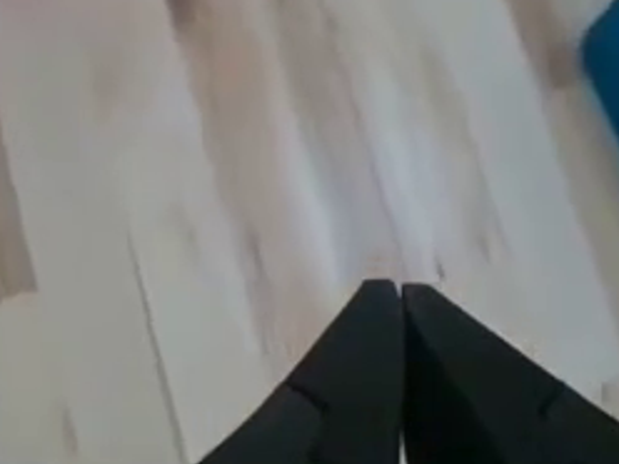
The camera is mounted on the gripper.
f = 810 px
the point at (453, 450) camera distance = 8cm
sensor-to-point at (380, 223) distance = 39cm
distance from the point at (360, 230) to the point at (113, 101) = 13cm
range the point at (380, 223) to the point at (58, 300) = 15cm
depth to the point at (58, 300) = 36cm
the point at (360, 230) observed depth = 39cm
